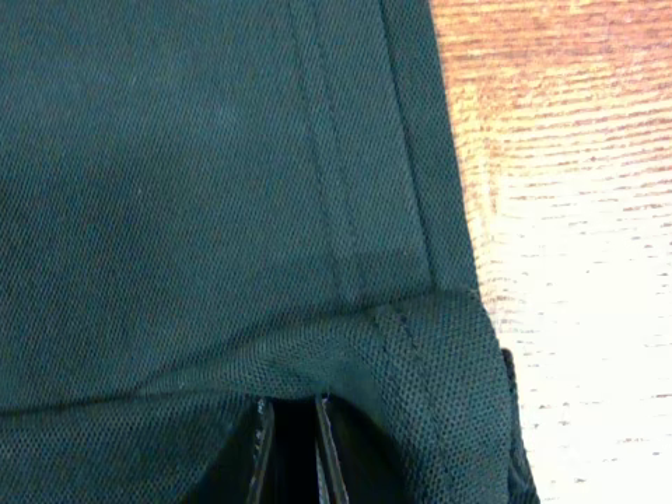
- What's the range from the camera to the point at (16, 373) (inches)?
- Approx. 3.7 in
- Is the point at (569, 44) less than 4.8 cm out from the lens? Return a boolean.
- False
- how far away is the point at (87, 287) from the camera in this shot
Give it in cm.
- Approx. 9.5 cm
